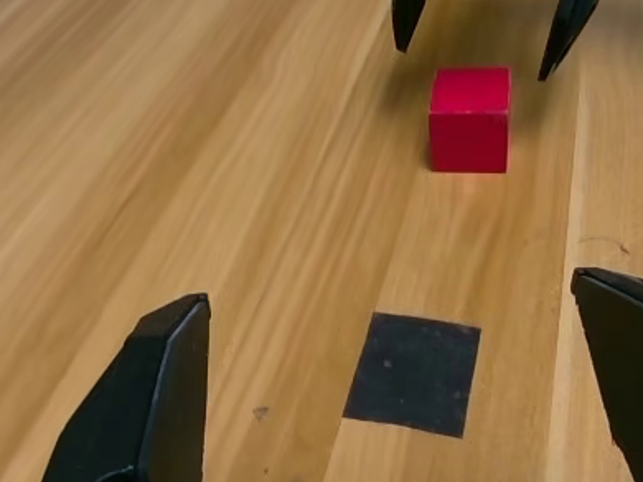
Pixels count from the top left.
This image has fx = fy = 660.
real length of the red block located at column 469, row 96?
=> 55 mm.
